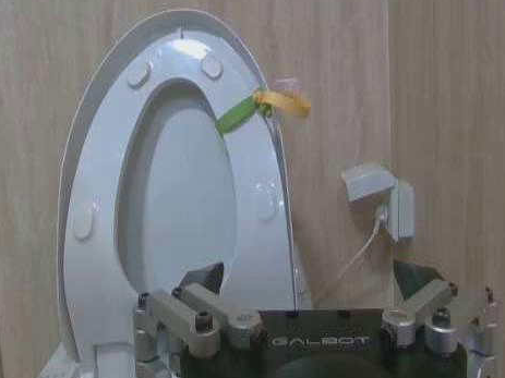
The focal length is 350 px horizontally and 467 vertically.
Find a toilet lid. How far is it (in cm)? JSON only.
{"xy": [164, 197], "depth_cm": 63.3}
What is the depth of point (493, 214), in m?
0.520
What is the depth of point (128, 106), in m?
0.604
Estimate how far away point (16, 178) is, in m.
0.877
